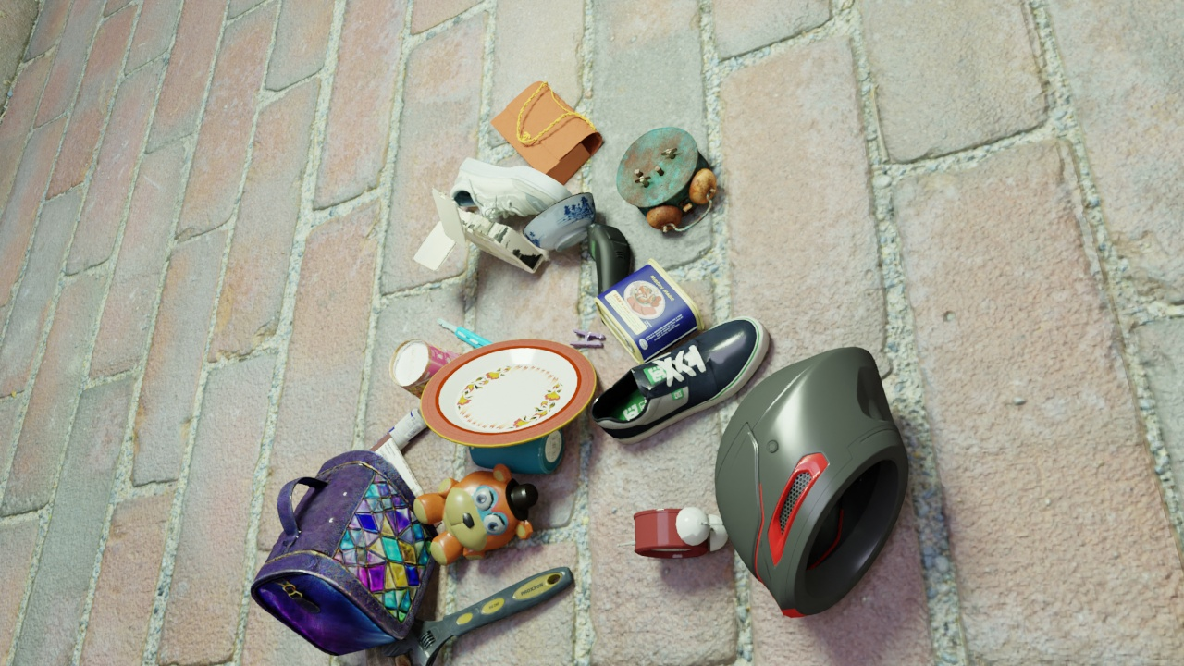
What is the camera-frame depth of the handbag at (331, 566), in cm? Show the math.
Opposite edges: (341, 453), (341, 655)
True span parallel to the image plane ≈ 25.5 cm
Span in pixels = 655 − 453 = 202 px
Focal length ≈ 850 px
Depth = focal length × true span ÷ span in pixels = 850 × 25.5 ÷ 202 = 107.3 cm
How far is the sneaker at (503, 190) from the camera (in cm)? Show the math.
Opposite edges: (454, 180), (569, 196)
True span parallel to the image plane ≈ 17.5 cm
Span in pixels = √((569 − 454)² + (196 − 180)²) = 116 px
Depth = focal length × true span ÷ span in pixels = 850 × 17.5 ÷ 116 = 128.2 cm
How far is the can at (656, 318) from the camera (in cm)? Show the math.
Opposite edges: (625, 277), (672, 345)
True span parallel to the image plane ≈ 10.5 cm
Span in pixels = √((672 − 625)² + (345 − 277)²) = 83 px
Depth = focal length × true span ÷ span in pixels = 850 × 10.5 ÷ 83 = 107.5 cm
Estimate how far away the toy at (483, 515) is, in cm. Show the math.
Opposite edges: (431, 541), (537, 498)
True span parallel to the image plane ≈ 14.7 cm
Span in pixels = √((537 − 431)² + (541 − 498)²) = 114 px
Depth = focal length × true span ÷ span in pixels = 850 × 14.7 ÷ 114 = 109.6 cm
